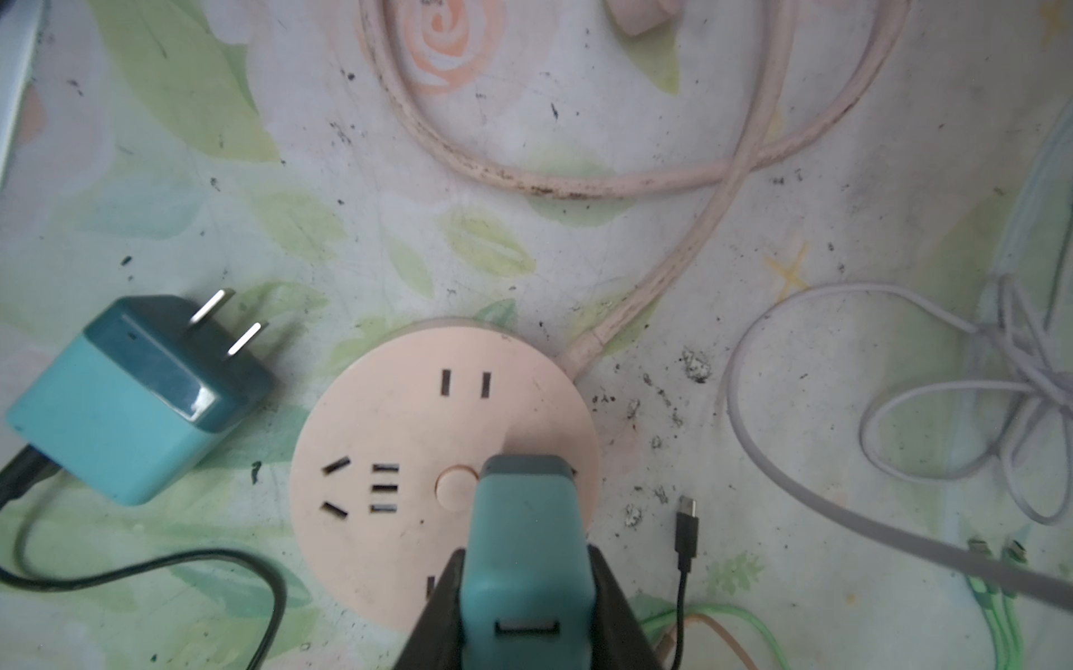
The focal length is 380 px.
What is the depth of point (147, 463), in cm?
10.7
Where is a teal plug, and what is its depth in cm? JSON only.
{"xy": [154, 382], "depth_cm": 10.4}
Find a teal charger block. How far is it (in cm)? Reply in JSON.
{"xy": [527, 594], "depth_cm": 6.8}
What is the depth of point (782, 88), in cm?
15.9
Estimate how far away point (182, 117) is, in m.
0.118
